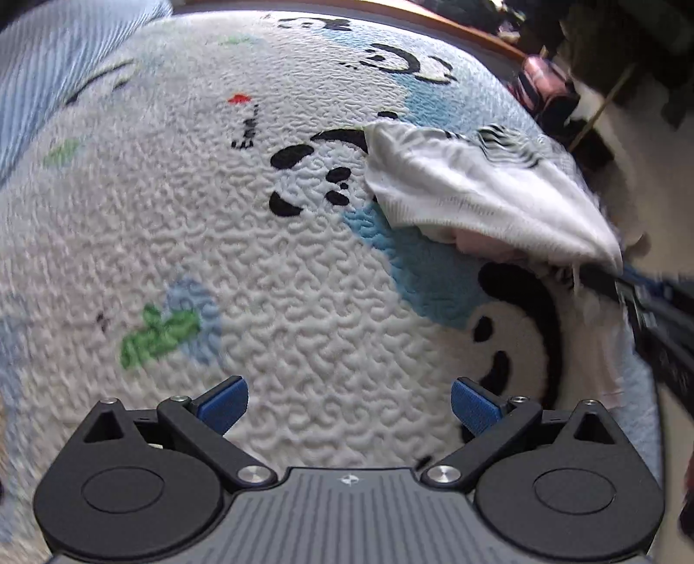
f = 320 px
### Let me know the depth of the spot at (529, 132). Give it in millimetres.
489 millimetres.

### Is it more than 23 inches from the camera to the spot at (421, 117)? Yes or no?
No.

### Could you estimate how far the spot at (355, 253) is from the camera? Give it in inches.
10.7 inches.

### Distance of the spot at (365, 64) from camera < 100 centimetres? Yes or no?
Yes.

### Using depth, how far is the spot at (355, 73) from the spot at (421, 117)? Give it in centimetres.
15.1 centimetres.

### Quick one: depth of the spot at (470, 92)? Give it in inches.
20.0 inches.

